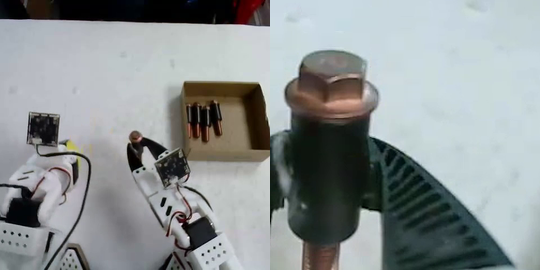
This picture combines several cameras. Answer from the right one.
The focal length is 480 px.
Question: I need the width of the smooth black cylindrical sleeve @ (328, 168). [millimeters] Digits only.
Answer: 18

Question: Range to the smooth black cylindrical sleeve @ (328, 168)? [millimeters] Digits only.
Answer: 115

